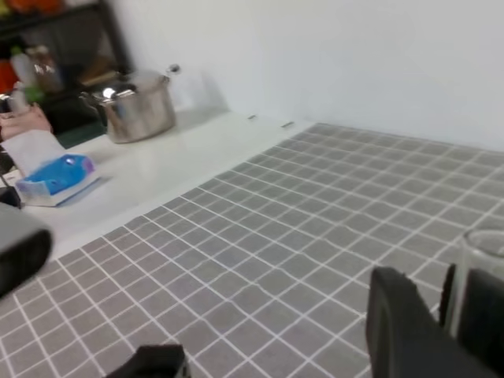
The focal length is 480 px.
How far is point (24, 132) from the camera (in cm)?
110.5
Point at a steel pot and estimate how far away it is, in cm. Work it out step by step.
Pixel: (134, 105)
Opposite edges: (101, 117), (169, 96)
Apparent size = sqrt((169 - 101)^2 + (117 - 96)^2) = 71 px
Real size: about 18.8 cm
Depth = focal length * real size / apparent size = 480 * 18.8 / 71 = 127.1 cm
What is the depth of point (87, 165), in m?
1.05
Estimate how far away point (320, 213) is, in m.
0.69
